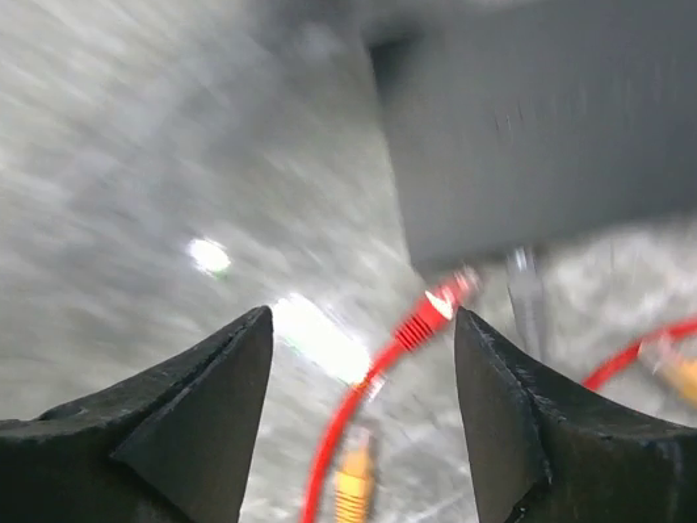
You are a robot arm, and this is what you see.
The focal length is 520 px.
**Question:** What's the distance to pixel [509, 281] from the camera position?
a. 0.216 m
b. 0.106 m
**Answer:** a. 0.216 m

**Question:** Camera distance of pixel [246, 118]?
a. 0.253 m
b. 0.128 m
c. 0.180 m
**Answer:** a. 0.253 m

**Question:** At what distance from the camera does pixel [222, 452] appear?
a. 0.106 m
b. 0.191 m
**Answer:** a. 0.106 m

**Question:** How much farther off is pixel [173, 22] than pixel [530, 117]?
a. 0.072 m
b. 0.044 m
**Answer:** a. 0.072 m

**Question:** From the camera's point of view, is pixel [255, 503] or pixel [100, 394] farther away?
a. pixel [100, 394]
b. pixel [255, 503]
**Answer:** b. pixel [255, 503]

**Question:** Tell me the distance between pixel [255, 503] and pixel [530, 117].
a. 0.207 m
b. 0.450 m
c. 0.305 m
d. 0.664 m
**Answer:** a. 0.207 m

